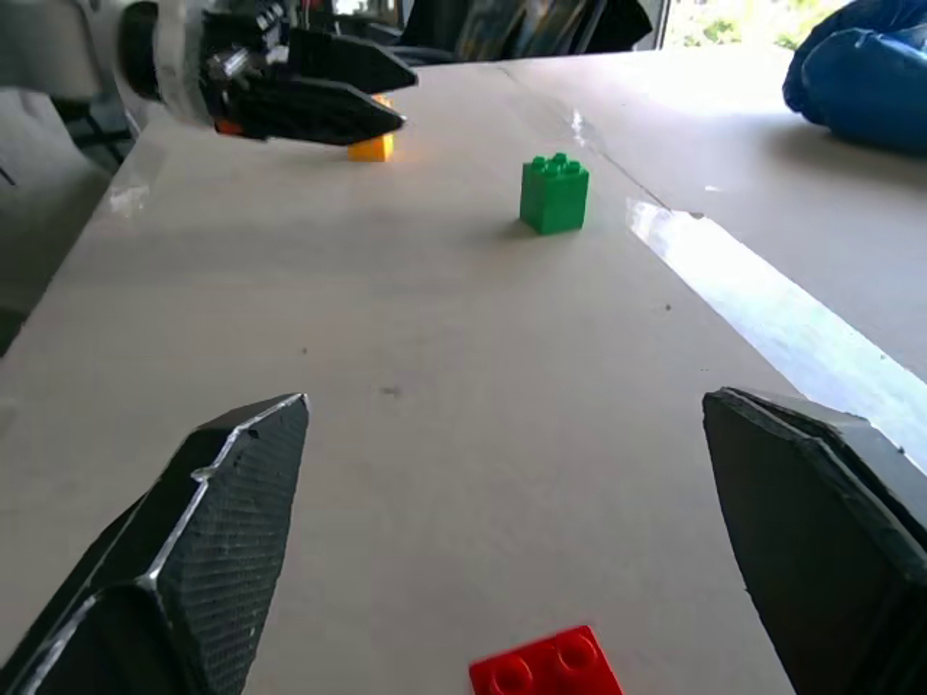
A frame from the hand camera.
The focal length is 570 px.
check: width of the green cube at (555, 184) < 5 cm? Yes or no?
yes
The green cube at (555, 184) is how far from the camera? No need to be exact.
approximately 0.33 m
